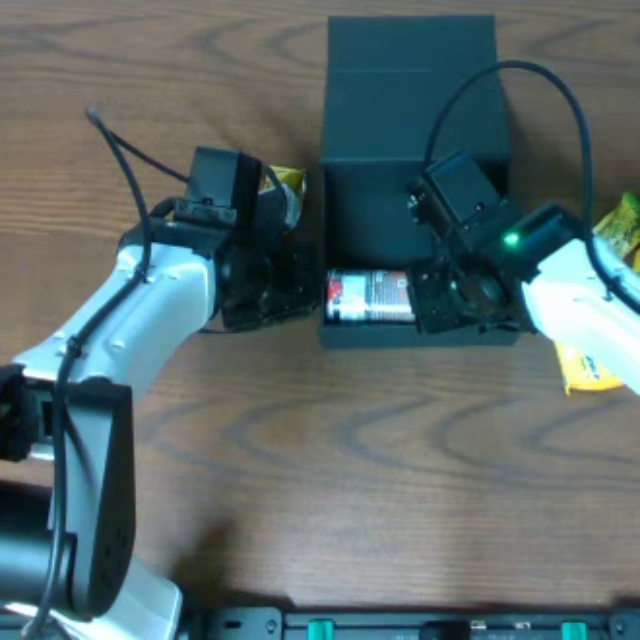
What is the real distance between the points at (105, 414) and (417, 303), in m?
0.353
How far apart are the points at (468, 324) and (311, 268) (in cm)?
15.2
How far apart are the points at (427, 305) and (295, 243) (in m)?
0.142
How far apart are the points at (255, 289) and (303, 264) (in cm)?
6.2
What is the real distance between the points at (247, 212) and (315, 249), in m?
0.093
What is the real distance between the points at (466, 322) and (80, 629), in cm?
38.0
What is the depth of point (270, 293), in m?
0.781
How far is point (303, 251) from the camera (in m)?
0.807
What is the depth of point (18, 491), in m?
0.471
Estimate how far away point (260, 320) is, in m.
0.822
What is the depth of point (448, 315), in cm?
76.7
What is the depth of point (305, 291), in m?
0.801
